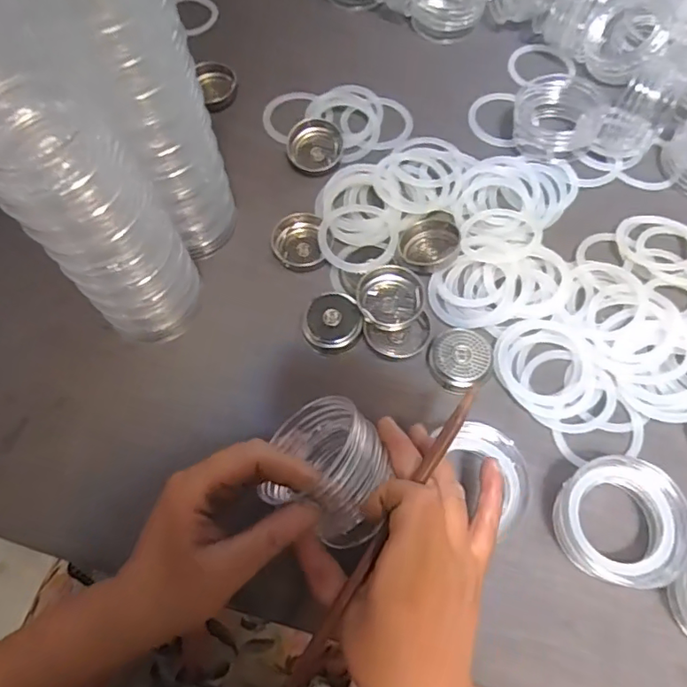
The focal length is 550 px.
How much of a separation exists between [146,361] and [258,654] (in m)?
0.307

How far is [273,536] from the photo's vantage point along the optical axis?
0.259 meters

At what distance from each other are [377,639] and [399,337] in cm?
19.6

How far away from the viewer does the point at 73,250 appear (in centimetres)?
29.9

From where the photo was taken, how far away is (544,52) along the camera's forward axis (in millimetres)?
495

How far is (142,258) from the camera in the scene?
0.313 m

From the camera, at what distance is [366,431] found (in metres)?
0.287

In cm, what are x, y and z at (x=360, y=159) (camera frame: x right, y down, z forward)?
(1.4, -15.0, 44.8)

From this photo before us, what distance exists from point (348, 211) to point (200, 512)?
25.5cm

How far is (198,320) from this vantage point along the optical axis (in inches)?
15.34

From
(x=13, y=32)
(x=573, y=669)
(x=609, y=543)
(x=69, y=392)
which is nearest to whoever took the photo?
(x=13, y=32)

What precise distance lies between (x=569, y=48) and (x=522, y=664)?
47.7 centimetres

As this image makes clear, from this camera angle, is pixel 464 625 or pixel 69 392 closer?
pixel 464 625

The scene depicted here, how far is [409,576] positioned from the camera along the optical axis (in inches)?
9.58

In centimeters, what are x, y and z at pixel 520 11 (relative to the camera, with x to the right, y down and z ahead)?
(16.2, -30.5, 50.3)

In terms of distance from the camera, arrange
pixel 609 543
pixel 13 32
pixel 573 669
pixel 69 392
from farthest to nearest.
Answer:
pixel 69 392 → pixel 609 543 → pixel 573 669 → pixel 13 32

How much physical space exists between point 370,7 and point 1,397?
474 mm

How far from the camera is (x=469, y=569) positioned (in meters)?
0.271

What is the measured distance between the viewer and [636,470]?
1.055 ft

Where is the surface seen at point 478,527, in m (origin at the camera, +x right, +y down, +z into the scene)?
(0.070, 0.095, 0.285)

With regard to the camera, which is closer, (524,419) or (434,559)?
(434,559)

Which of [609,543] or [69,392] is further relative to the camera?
[69,392]

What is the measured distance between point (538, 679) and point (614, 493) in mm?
117
